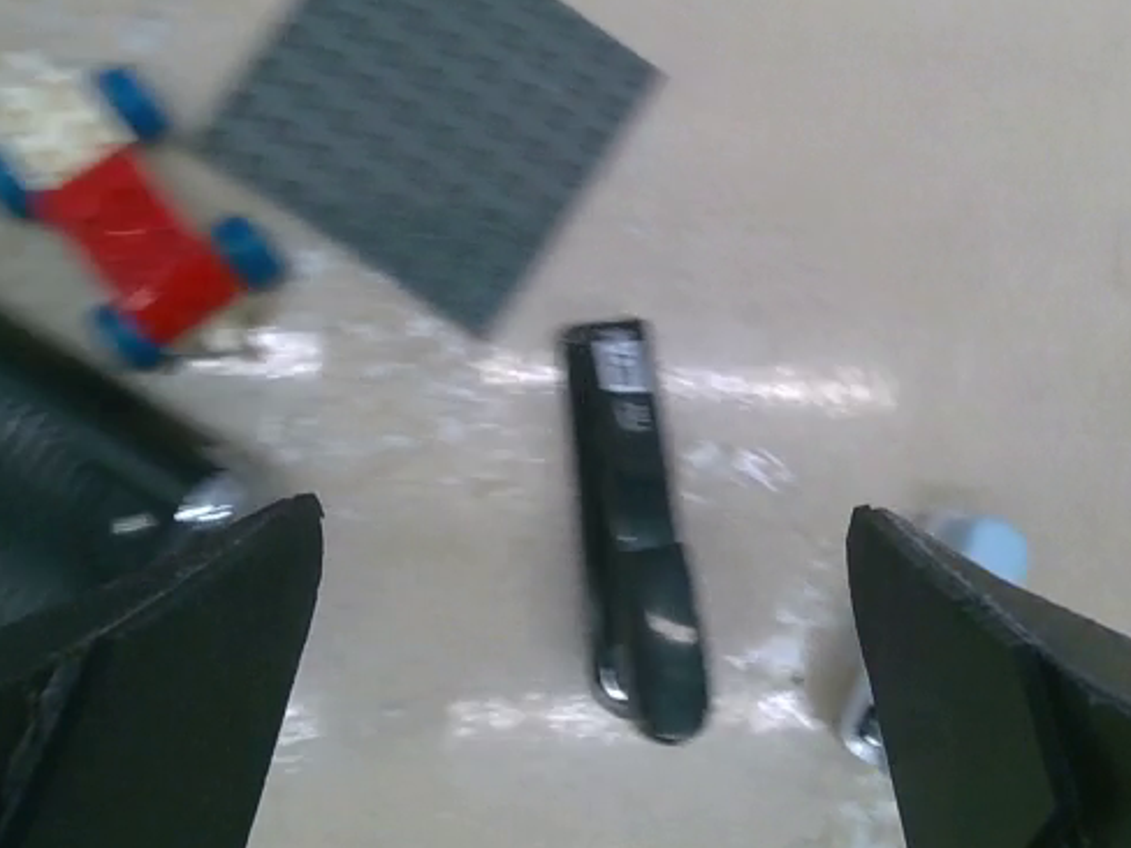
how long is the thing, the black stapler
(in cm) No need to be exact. 14 cm.
